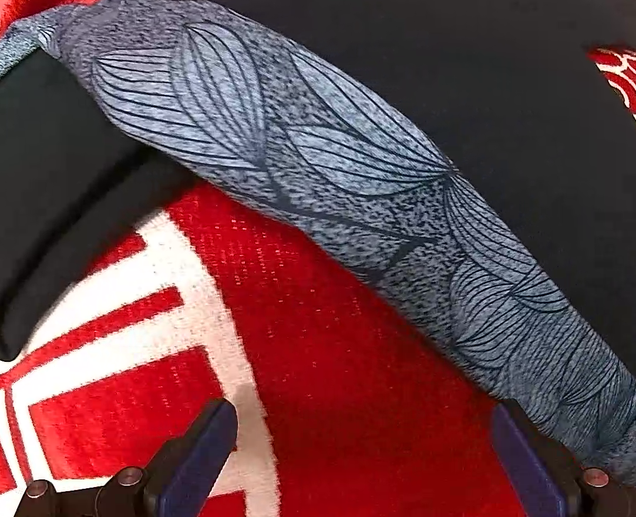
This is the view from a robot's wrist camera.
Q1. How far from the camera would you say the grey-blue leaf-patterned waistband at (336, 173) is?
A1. Approximately 0.109 meters

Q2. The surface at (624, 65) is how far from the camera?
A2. Approximately 0.156 meters

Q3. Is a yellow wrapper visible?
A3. No

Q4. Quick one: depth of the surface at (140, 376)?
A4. Approximately 0.121 meters

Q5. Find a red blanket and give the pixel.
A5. (360, 372)

